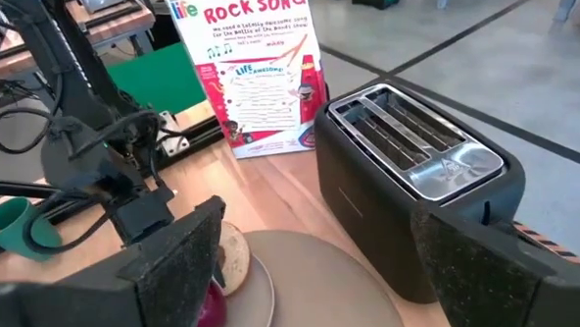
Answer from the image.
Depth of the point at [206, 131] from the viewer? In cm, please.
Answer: 72.7cm
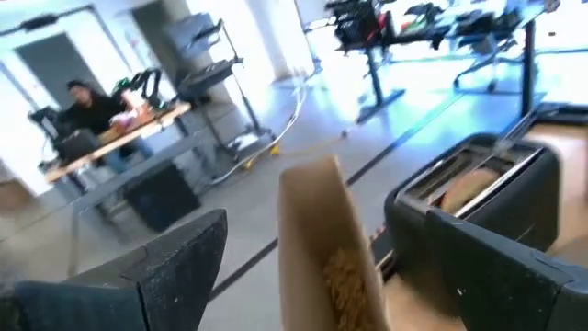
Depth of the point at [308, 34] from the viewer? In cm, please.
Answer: 432.1cm
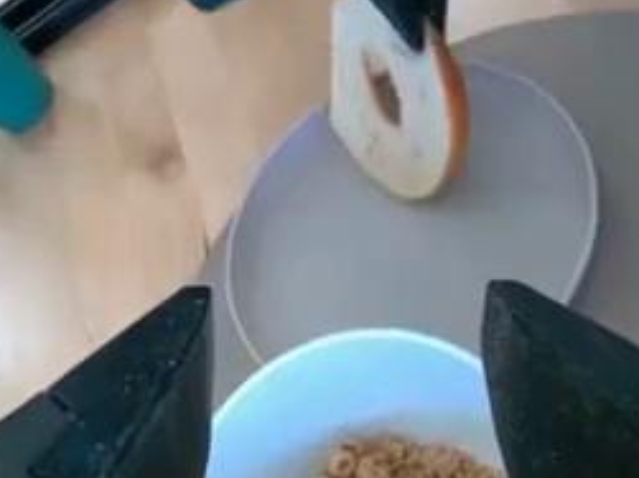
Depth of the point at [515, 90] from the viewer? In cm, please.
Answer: 40.5cm
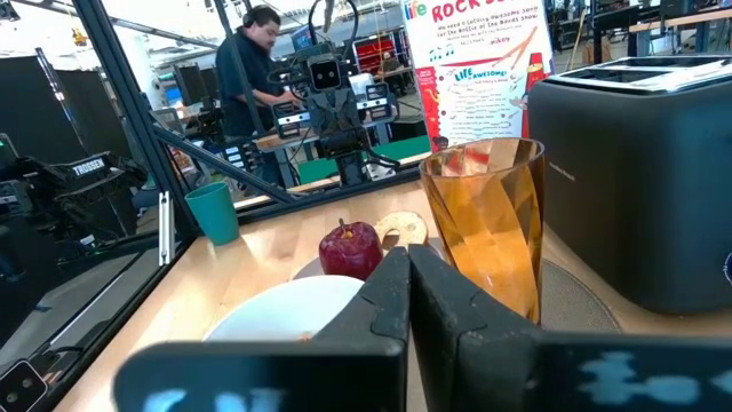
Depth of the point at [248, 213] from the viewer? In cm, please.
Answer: 76.7cm
